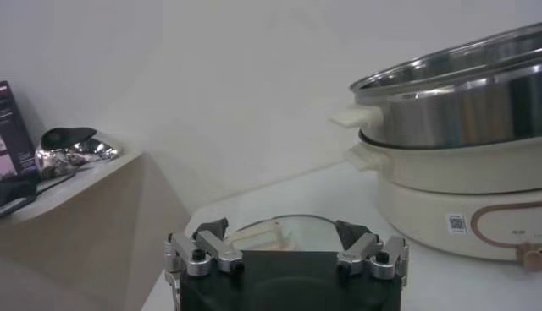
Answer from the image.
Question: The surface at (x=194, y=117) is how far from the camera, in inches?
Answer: 28 inches, roughly.

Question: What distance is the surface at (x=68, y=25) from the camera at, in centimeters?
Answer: 65 centimeters from the camera.

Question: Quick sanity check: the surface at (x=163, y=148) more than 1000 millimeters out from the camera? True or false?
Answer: false

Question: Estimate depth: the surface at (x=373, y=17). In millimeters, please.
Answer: The depth is 647 millimeters.

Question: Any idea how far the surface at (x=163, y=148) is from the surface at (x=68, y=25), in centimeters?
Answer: Straight line: 35 centimeters.

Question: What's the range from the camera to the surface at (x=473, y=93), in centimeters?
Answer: Depth: 25 centimeters.

